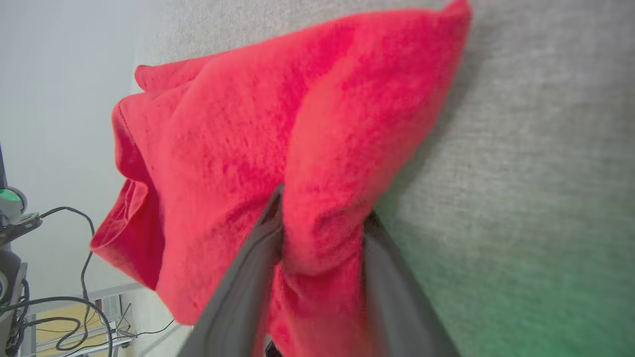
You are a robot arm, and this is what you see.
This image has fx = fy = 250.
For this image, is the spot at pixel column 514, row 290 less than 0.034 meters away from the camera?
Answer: no
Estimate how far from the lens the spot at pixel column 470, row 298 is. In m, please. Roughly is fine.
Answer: The spot at pixel column 470, row 298 sits about 0.07 meters away.
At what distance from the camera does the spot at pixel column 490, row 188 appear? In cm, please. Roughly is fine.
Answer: Roughly 6 centimeters from the viewpoint.
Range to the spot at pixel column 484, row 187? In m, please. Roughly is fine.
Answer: Approximately 0.06 meters.
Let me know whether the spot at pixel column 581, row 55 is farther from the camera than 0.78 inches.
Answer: yes
